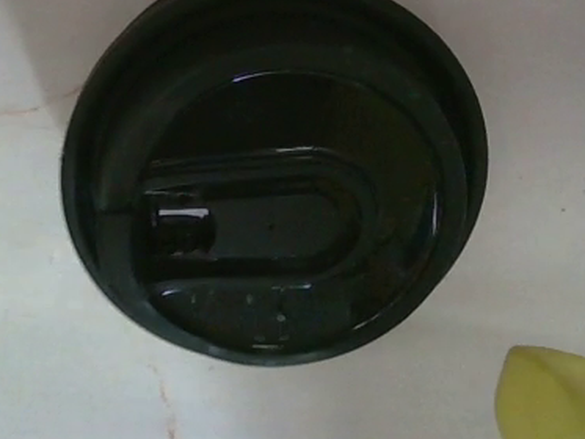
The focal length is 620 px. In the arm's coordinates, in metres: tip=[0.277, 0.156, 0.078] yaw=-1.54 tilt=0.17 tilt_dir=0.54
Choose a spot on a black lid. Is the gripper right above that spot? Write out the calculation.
Black lid: at (276, 154)
Spot straight below the gripper: (226, 278)
Offset right in the image ~ 0.009 m
Offset up in the image ~ 0.027 m
Image right, in the arm's axes = (cos(yaw), sin(yaw)) = (cos(-1.54), sin(-1.54)) = (0.031, -1.000)
Image up, in the arm's axes = (-sin(yaw), cos(yaw)) = (1.000, 0.031)
Move = offset right * image right + offset up * image up = 0.009 * (0.031, -1.000) + 0.027 * (1.000, 0.031) = (0.027, -0.008) m
New position = tip + move = (0.277, 0.156) + (0.027, -0.008) = (0.304, 0.148) m
Length of the move = sqrt(0.027**2 + (-0.008)**2) = 0.028 m
Lined up (within 0.02 m)? 0.028 >= 0.02, so no
